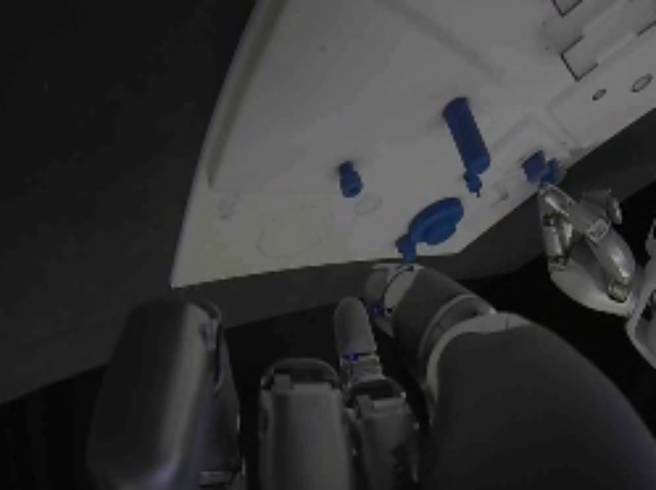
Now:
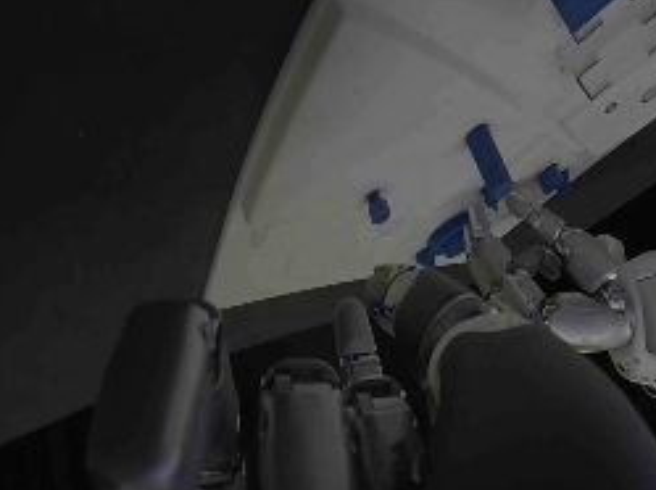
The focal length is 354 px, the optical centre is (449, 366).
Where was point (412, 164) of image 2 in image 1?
[386, 136]
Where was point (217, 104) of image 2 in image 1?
[181, 60]
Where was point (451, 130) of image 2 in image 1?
[428, 102]
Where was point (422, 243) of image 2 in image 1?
[403, 229]
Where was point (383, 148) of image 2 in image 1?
[354, 115]
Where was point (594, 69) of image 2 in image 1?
[578, 46]
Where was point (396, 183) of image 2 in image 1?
[370, 156]
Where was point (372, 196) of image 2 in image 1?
[344, 167]
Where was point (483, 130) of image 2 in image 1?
[462, 105]
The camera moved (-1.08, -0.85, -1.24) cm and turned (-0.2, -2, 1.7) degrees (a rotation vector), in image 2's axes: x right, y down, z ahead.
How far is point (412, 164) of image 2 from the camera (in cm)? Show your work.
Same point in image 1: (386, 136)
Lens distortion: too large to triangulate
Estimated depth ~ 20.1 cm
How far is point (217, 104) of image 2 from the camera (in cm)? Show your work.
Same point in image 1: (181, 60)
Lens distortion: too large to triangulate
Estimated depth ~ 11.4 cm
